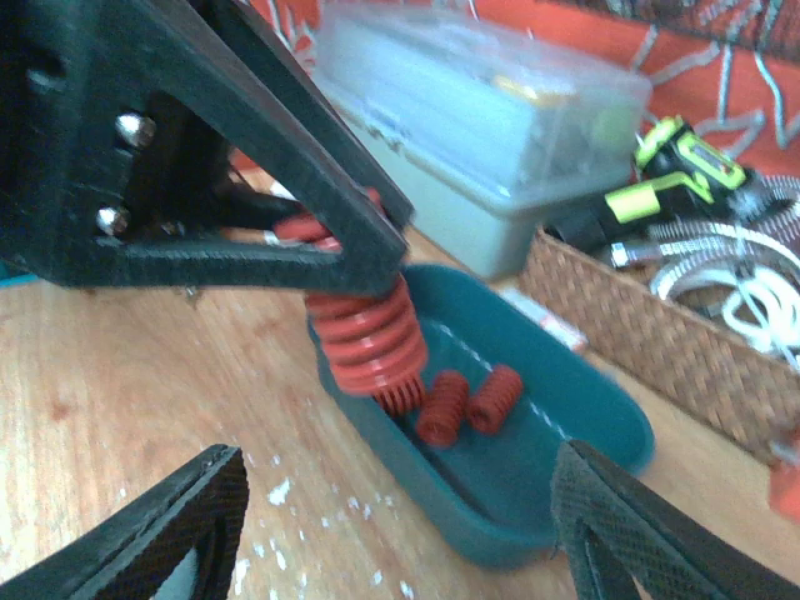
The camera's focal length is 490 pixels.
Give the straight-line distance between the wicker basket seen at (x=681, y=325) and the tool tip. Answer: 14.9 inches
To get my fingers lined up with the teal tray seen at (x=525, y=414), which way and how far do I move sideways? Answer: 3.9 inches to the right
how far do I still have to push forward to be even with the teal tray Answer: 9.5 inches
